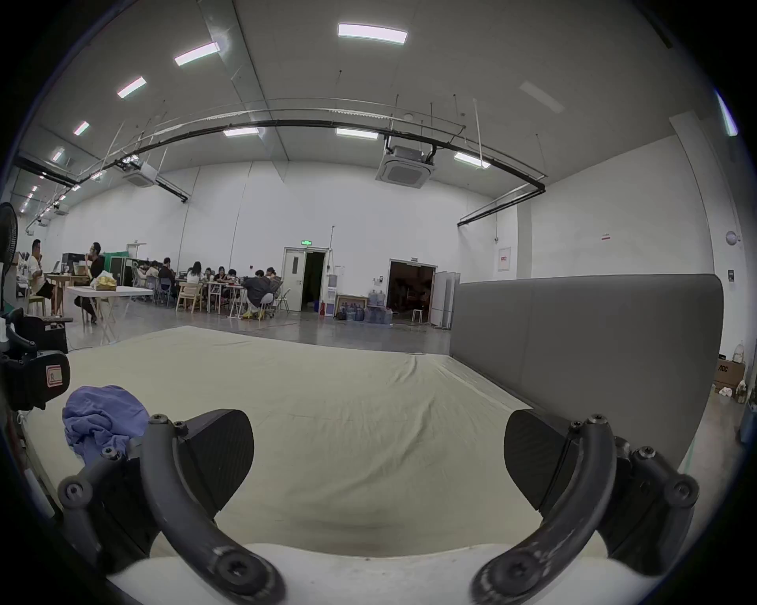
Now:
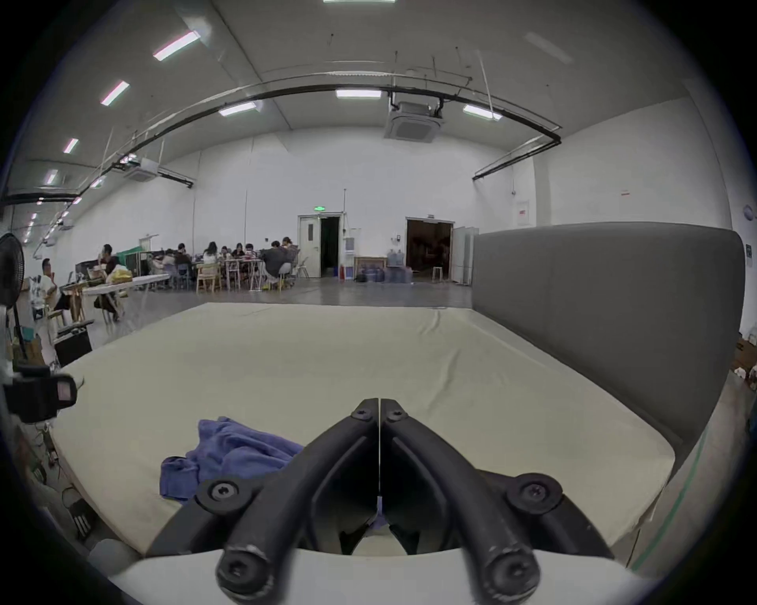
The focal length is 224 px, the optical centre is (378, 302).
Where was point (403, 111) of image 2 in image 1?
[397, 155]
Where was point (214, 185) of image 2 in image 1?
[207, 204]
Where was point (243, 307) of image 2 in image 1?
[221, 335]
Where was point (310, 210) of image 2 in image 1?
[297, 244]
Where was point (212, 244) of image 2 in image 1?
[197, 263]
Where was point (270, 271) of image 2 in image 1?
[252, 299]
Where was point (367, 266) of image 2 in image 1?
[348, 304]
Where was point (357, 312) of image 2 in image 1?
[335, 354]
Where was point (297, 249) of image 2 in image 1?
[280, 281]
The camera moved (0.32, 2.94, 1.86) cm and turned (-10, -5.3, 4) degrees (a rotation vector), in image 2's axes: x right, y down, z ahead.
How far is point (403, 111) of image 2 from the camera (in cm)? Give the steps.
Match in image 1: (397, 155)
Lens distortion: too large to triangulate
Depth ≈ 288.9 cm
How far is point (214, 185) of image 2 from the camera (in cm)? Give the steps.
Match in image 1: (207, 204)
Lens distortion: too large to triangulate
Depth ≈ 591.3 cm
